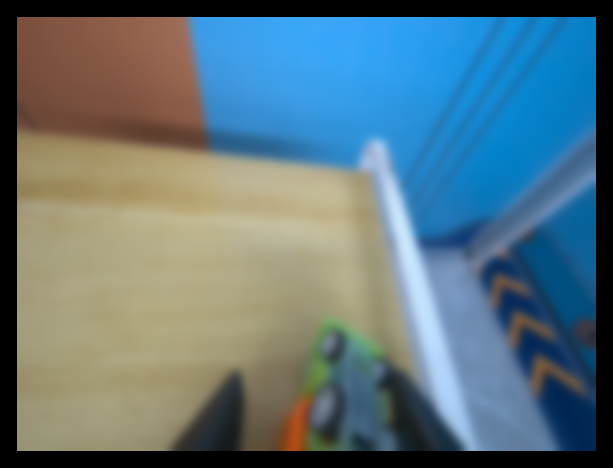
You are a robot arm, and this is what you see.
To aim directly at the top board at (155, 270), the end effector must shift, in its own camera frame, up.
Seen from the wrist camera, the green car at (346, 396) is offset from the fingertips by 9 mm right.
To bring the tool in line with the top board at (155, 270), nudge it left.
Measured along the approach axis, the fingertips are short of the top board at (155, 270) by 44 mm.
